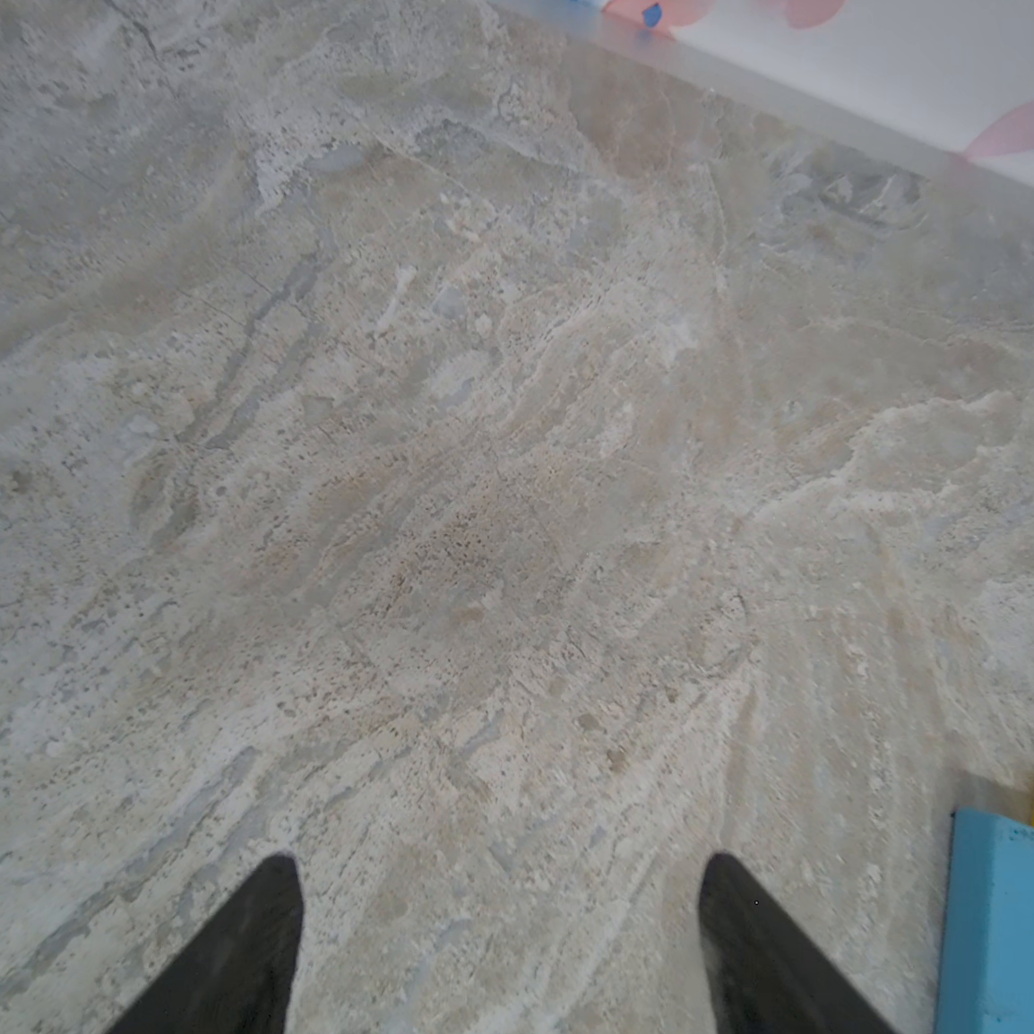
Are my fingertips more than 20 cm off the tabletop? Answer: No.
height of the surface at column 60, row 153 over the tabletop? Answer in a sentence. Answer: Measured up from the tabletop, the surface at column 60, row 153 is at 0.0 cm.
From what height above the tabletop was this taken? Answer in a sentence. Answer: The camera is 18.2 cm above the tabletop.
